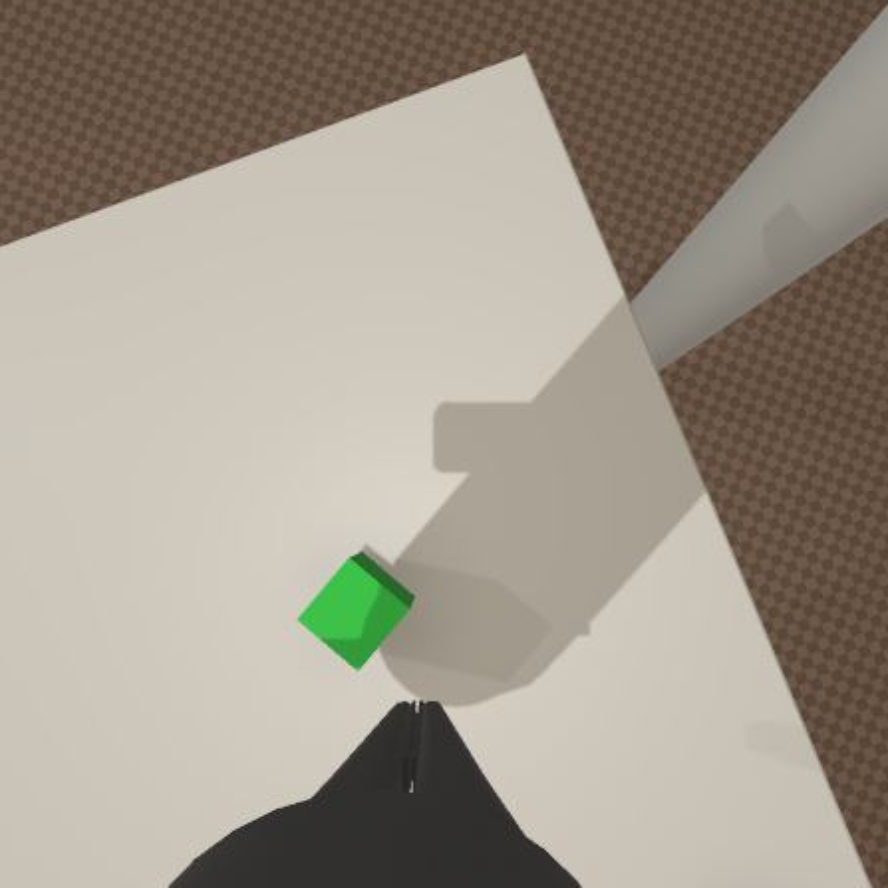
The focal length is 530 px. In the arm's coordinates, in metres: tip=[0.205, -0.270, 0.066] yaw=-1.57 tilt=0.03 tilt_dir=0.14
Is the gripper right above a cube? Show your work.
Cube: pixel (356, 610)
Spot straight below the gripper: (427, 656)
Error right in the picture ≈ -0.025 m
Error up in the picture ≈ 0.026 m
Picture right, in the arm's axes = (cos(yaw), sin(yaw)) = (cos(-1.57), sin(-1.57)) = (0.001, -1.000)
Picture up, in the arm's axes = (-sin(yaw), cos(yaw)) = (1.000, 0.001)
Move = error right * picture right + error up * picture up = -0.025 * (0.001, -1.000) + 0.026 * (1.000, 0.001) = (0.026, 0.025) m
Target = tip + move = (0.205, -0.270) + (0.026, 0.025) = (0.231, -0.245) m
Length of the move = sqrt(0.026^2 + 0.025^2) = 0.036 m
Lined up (within 0.02 m)? 0.036 >= 0.02, so no
